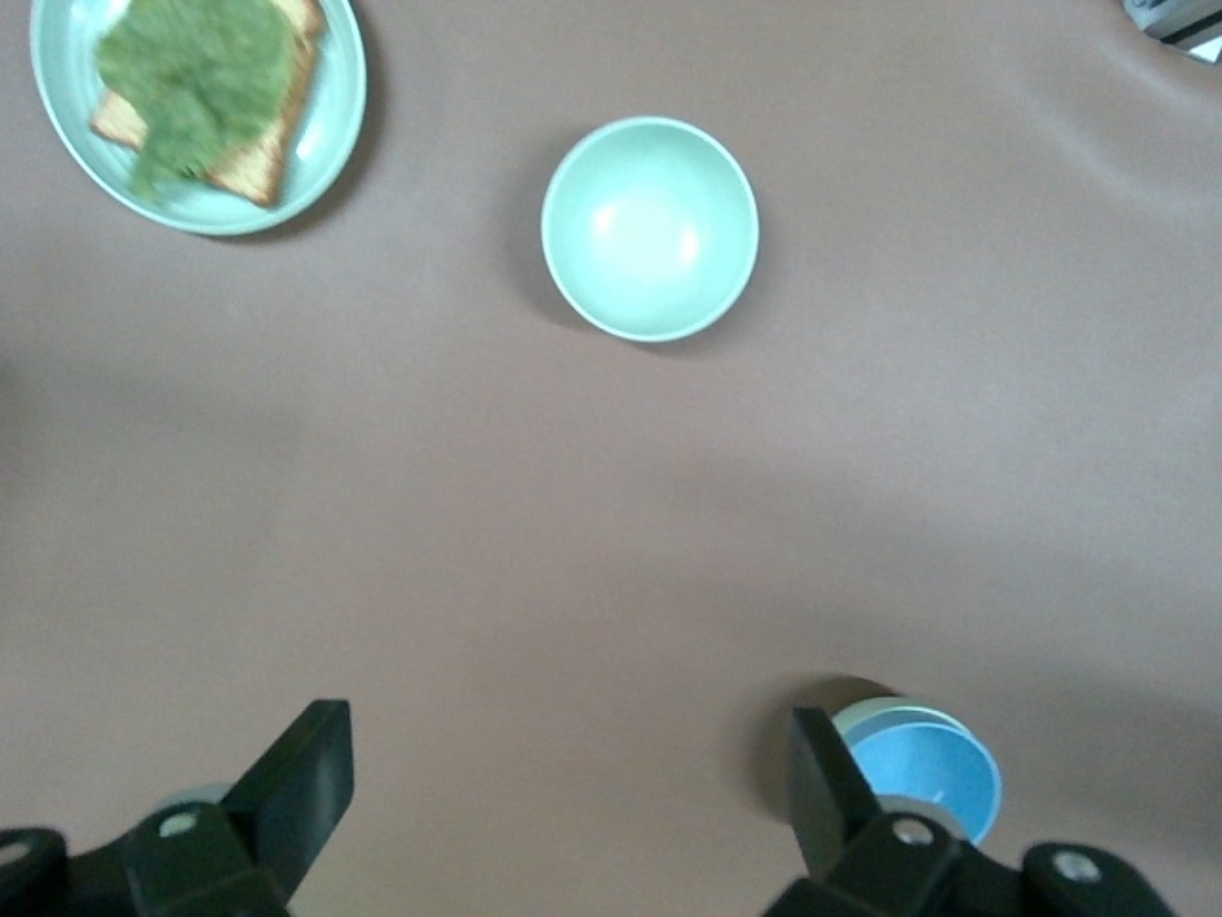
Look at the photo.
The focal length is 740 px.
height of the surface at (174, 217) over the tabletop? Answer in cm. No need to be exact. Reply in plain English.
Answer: Relative to the tabletop, the height of the surface at (174, 217) is 2 centimeters.
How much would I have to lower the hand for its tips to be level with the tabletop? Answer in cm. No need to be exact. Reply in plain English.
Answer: To bring its tips level with the tabletop, the hand must descend 38 centimeters.
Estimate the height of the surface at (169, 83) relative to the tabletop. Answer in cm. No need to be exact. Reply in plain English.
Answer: Relative to the tabletop, the height of the surface at (169, 83) is 3 centimeters.
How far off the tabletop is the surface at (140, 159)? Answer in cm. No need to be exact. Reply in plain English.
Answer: Measured up from the tabletop, the surface at (140, 159) is at 3 centimeters.
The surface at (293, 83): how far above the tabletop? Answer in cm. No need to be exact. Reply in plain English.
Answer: Measured up from the tabletop, the surface at (293, 83) is at 3 centimeters.
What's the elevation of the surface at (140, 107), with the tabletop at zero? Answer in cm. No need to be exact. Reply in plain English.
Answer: The surface at (140, 107) is 3 centimeters above the tabletop.
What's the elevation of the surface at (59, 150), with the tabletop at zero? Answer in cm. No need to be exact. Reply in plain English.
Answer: Relative to the tabletop, the height of the surface at (59, 150) is 0 centimeters.
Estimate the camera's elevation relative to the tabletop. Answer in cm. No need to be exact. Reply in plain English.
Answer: The camera is 53 centimeters above the tabletop.
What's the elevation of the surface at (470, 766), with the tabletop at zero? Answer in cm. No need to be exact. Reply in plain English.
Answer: Relative to the tabletop, the height of the surface at (470, 766) is 0 centimeters.
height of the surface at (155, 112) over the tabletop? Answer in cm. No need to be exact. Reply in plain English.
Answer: Relative to the tabletop, the height of the surface at (155, 112) is 3 centimeters.
